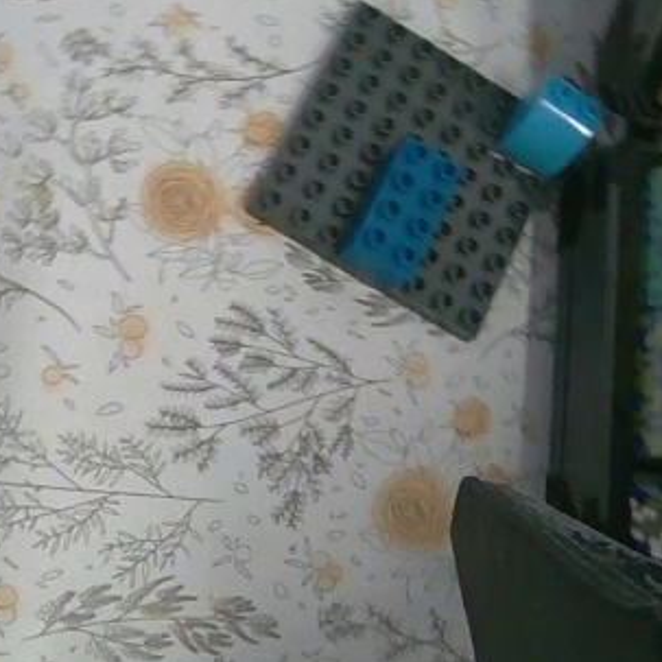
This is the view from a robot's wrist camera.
What does the blue brick at (553,125) measure across? Report lengths in centimetres. Roughly is fine. Digits only.
4
Range to the blue brick at (553,125)? Report lengths in centimetres. Roughly is fine. Digits only.
45
I need the actual distance from the blue brick at (553,125) to the dark studded baseplate at (392,90), not the on-screen one. Report lengths in centimetres. Roughly is fine. Digits only.
8
Let me know the depth of the dark studded baseplate at (392,90). Report lengths in centimetres. Roughly is fine. Digits only.
46
